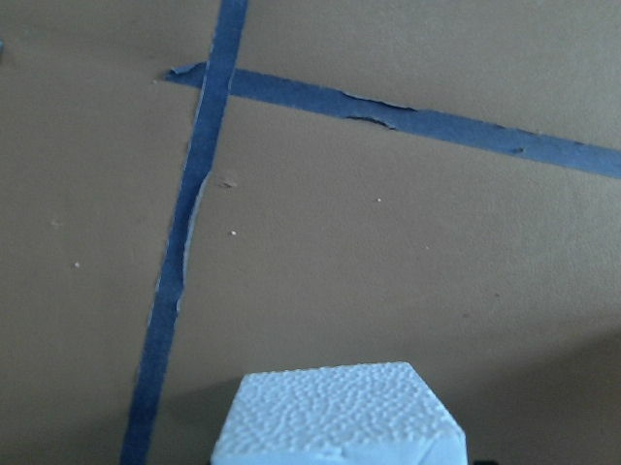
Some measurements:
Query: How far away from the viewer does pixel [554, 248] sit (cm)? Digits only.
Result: 16.3
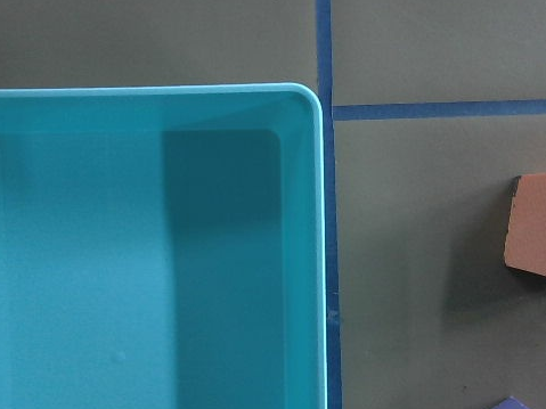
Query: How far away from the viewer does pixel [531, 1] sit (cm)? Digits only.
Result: 36.1
